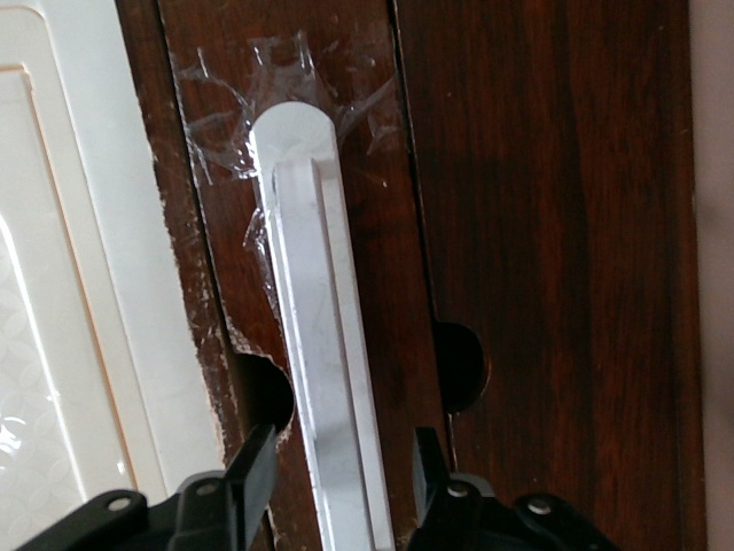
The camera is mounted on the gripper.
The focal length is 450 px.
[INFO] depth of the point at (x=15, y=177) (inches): 6.5
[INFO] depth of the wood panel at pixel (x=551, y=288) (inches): 7.2
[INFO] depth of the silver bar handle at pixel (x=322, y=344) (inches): 5.6
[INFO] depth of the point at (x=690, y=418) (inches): 7.9
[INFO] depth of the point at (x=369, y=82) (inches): 6.3
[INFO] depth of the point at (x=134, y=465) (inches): 7.5
